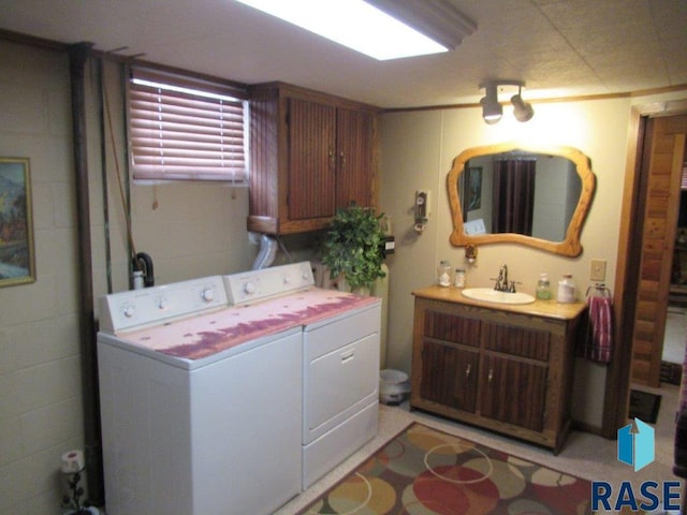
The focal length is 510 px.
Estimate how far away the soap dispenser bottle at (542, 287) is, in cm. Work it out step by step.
Edge pixels: (543, 273), (543, 300)
True span ≈ 18.5 cm
Span in pixels = 300 - 273 = 27 px
Depth = focal length × true span / span in pixels = 510 × 18.5 / 27 = 349.4 cm
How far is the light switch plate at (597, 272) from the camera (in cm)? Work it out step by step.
Edge pixels: (598, 259), (598, 282)
True span ≈ 14.7 cm
Span in pixels = 282 - 259 = 23 px
Depth = focal length × true span / span in pixels = 510 × 14.7 / 23 = 326.0 cm
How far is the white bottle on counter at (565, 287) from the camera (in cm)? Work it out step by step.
Edge pixels: (566, 274), (566, 303)
True span ≈ 19.0 cm
Span in pixels = 303 - 274 = 29 px
Depth = focal length × true span / span in pixels = 510 × 19.0 / 29 = 334.1 cm
